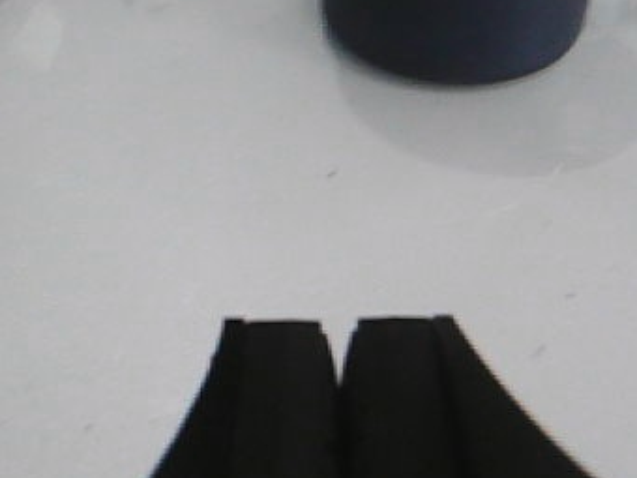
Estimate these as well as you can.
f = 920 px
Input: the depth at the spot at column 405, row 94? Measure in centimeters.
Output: 51.1 centimeters.
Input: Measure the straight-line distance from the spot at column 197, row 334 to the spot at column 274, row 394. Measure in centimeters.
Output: 29.2 centimeters.
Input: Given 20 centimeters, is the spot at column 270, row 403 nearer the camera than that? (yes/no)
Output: Yes.
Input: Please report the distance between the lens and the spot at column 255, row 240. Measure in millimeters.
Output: 426 millimeters.
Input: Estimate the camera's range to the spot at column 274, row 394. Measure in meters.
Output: 0.100 meters.
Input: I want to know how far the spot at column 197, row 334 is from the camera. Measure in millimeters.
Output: 388 millimeters.
